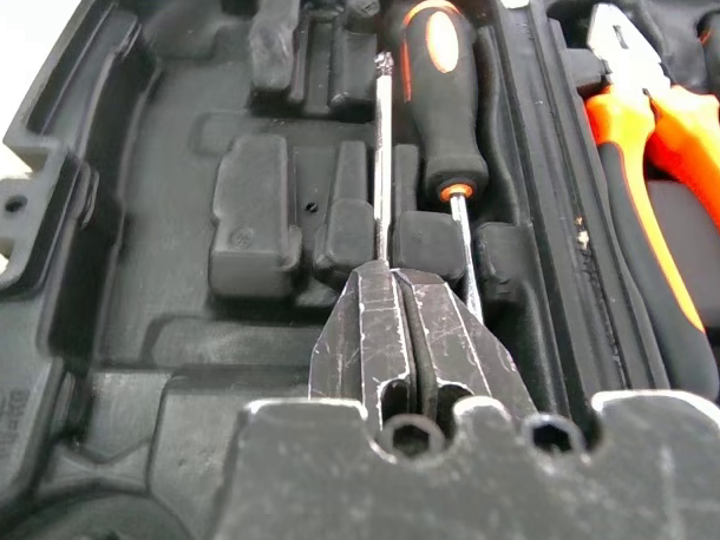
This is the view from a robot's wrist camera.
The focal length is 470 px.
Which is farther away in this picture, the thin metal shaft near x=381, y=163 or the point at x=563, y=392? (Use "skip" if it's out of view.)
the thin metal shaft near x=381, y=163
